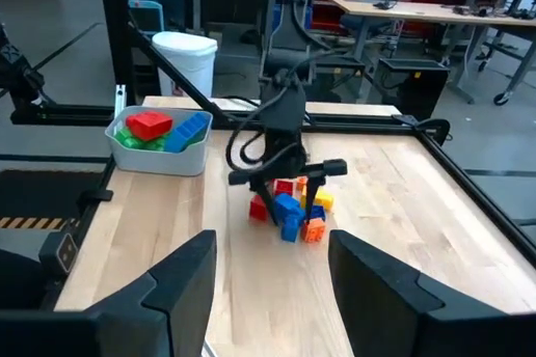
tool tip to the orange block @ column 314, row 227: 44.6 centimeters
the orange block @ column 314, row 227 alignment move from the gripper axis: 10.7 centimeters to the right, then 20.0 centimeters down
